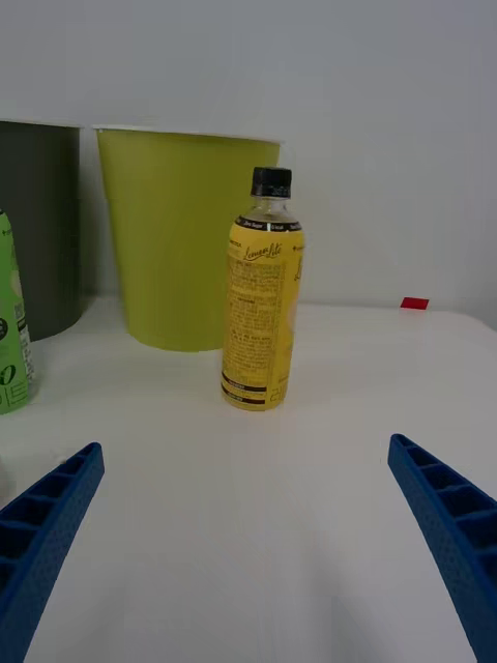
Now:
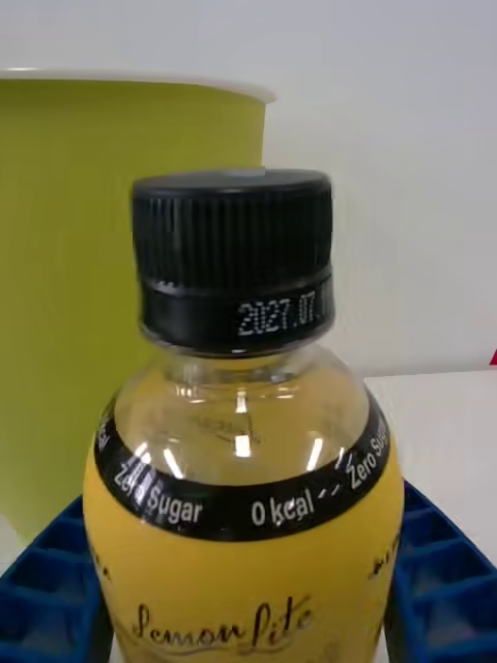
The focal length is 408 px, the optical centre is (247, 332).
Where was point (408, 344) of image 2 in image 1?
[350, 287]
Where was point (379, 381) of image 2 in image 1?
[331, 307]
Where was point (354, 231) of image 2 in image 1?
[322, 213]
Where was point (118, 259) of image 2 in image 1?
[223, 196]
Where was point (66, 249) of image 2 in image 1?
[208, 190]
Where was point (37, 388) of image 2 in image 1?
[182, 246]
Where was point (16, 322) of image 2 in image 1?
[183, 216]
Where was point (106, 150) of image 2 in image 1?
[228, 158]
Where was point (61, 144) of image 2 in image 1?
[216, 154]
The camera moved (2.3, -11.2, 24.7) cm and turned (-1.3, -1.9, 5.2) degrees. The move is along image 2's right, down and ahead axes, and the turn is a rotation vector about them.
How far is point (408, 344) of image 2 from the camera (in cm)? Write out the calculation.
Match in image 1: (350, 287)
Lens distortion: small
Corrected for the turn = (350, 287) rotated by (1.3, 1.9, -5.2) degrees = (360, 267)
Disparity in y = 267 - 344 = -77 px
Pixels from centre = 267 - 332 = -65 px
Depth = (focal length * move down - pixels from centre * move ahead) / disparity = (408 * (-11.2) - (-65) * 24.7) / (-77) = (-4569.6 - (-1605.5)) / (-77) = -2964.1 / (-77) = 38.5 cm
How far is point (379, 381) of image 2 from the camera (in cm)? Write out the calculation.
Match in image 1: (331, 307)
Lens distortion: small
Corrected for the turn = (331, 307) rotated by (1.3, 1.9, -5.2) degrees = (342, 289)
Disparity in y = 289 - 381 = -92 px
Pixels from centre = 289 - 332 = -43 px
Depth = (focal length * move down - pixels from centre * move ahead) / disparity = (408 * (-11.2) - (-43) * 24.7) / (-92) = (-4569.6 - (-1062.1)) / (-92) = -3507.5 / (-92) = 38.1 cm
